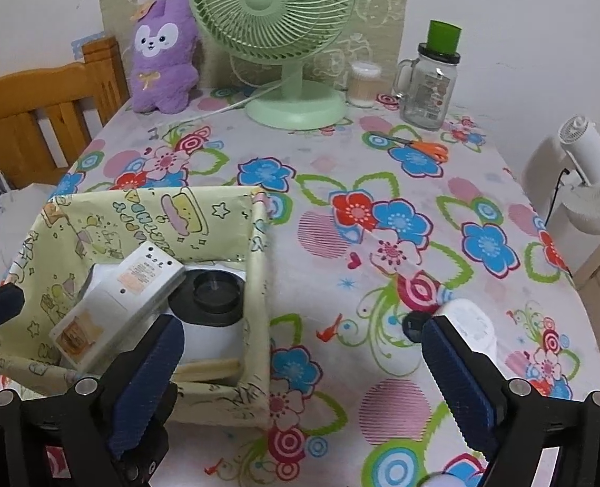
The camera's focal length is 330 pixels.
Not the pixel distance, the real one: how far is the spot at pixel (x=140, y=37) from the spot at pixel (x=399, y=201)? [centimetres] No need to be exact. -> 50 centimetres
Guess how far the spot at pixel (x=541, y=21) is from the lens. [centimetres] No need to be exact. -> 41 centimetres
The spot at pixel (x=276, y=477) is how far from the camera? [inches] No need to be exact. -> 7 inches
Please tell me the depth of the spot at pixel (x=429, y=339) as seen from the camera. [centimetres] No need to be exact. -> 11 centimetres
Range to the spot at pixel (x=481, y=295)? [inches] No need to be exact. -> 11 inches
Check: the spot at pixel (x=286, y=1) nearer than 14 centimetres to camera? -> No
